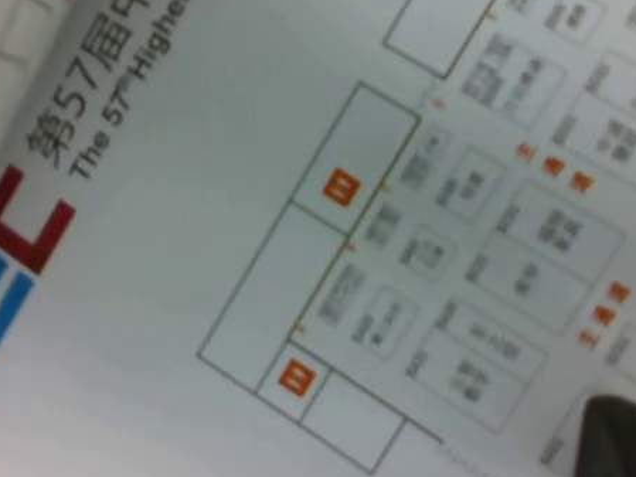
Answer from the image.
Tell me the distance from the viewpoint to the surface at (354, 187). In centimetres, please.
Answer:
Roughly 13.1 centimetres
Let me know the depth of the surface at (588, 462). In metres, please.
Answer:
Roughly 0.114 metres
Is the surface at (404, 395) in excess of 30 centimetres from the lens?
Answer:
No
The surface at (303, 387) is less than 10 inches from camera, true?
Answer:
Yes
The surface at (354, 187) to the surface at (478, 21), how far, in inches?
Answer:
Roughly 1.2 inches
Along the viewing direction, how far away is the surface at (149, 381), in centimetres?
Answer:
Roughly 13.7 centimetres
